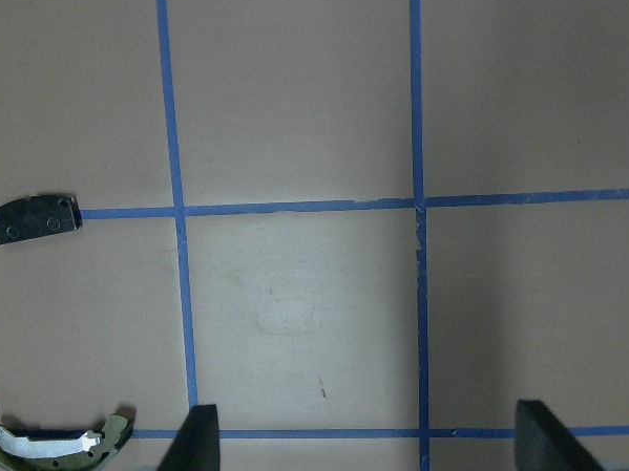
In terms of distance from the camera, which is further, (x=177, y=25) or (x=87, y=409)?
(x=87, y=409)

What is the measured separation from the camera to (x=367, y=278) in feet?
1.592

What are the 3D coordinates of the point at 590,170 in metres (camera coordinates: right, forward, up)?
(0.261, 0.455, 0.062)

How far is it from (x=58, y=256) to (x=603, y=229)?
545 mm

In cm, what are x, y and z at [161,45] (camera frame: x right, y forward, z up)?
(-14.8, 47.4, 18.3)

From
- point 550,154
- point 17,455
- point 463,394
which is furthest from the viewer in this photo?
point 17,455

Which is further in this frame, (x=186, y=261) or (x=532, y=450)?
(x=186, y=261)

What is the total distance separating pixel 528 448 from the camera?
0.134 meters

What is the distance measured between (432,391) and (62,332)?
391 mm

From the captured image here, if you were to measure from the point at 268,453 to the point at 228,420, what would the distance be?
5.6 cm

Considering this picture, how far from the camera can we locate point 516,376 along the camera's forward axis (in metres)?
0.485

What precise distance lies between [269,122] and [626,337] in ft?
1.342

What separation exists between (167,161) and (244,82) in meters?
0.109

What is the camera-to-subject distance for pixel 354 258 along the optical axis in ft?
1.588

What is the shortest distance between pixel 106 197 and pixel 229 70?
0.178 m

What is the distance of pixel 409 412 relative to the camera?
498 mm

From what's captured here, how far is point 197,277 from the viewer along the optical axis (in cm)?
50.0

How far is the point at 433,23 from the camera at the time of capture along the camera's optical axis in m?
0.450

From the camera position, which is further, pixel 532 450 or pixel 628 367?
pixel 628 367

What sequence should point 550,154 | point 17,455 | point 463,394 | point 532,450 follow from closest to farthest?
point 532,450
point 550,154
point 463,394
point 17,455

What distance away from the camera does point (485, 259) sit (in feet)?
1.552

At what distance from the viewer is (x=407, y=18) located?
1.482ft

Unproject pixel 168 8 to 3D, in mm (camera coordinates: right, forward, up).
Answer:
(-139, 469, 217)
